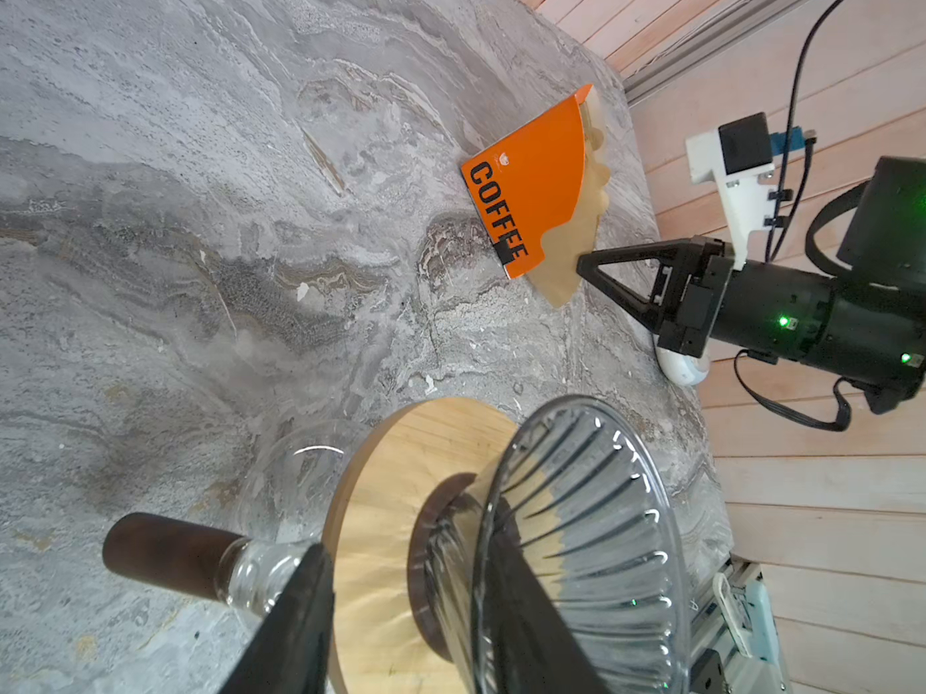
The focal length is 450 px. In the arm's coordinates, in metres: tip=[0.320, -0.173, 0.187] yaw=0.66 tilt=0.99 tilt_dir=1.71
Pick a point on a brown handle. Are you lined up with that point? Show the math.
Brown handle: at (171, 550)
Where the gripper would land if it went straight down: (262, 535)
Gap right in the image ≈ -0.022 m
Gap up in the image ≈ -0.004 m
Image right, in the arm's axes = (cos(yaw), sin(yaw)) = (cos(0.66), sin(0.66)) = (0.790, 0.613)
Image up, in the arm's axes = (-sin(yaw), cos(yaw)) = (-0.613, 0.790)
Move = gap right · image right + gap up · image up = -0.022 · (0.790, 0.613) + (-0.004) · (-0.613, 0.790) = (-0.015, -0.017) m
Target = tip + move = (0.320, -0.173) + (-0.015, -0.017) = (0.305, -0.190) m
Length of the move = √((-0.015)² + (-0.017)²) = 0.023 m
Lined up (within 0.02 m)? 0.023 ≥ 0.02, so no
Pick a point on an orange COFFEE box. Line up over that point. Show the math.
Orange COFFEE box: at (530, 188)
Where the gripper would land if it went straight down: (262, 535)
Gap right in the image ≈ 0.222 m
Gap up in the image ≈ 0.240 m
Image right, in the arm's axes = (cos(yaw), sin(yaw)) = (cos(0.66), sin(0.66)) = (0.790, 0.613)
Image up, in the arm's axes = (-sin(yaw), cos(yaw)) = (-0.613, 0.790)
Move = gap right · image right + gap up · image up = 0.222 · (0.790, 0.613) + 0.240 · (-0.613, 0.790) = (0.028, 0.326) m
Target = tip + move = (0.320, -0.173) + (0.028, 0.326) = (0.348, 0.153) m
Length of the move = √(0.028² + 0.326²) = 0.327 m
Already lined up (within 0.02 m)? 0.327 ≥ 0.02, so no
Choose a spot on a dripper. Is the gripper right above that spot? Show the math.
Dripper: at (600, 520)
Where the gripper would land if it went straight down: (262, 535)
Gap right in the image ≈ 0.109 m
Gap up in the image ≈ 0.003 m
Image right, in the arm's axes = (cos(yaw), sin(yaw)) = (cos(0.66), sin(0.66)) = (0.790, 0.613)
Image up, in the arm's axes = (-sin(yaw), cos(yaw)) = (-0.613, 0.790)
Move = gap right · image right + gap up · image up = 0.109 · (0.790, 0.613) + 0.003 · (-0.613, 0.790) = (0.084, 0.069) m
Target = tip + move = (0.320, -0.173) + (0.084, 0.069) = (0.404, -0.104) m
Length of the move = √(0.084² + 0.069²) = 0.109 m
Lined up (within 0.02 m)? 0.109 ≥ 0.02, so no
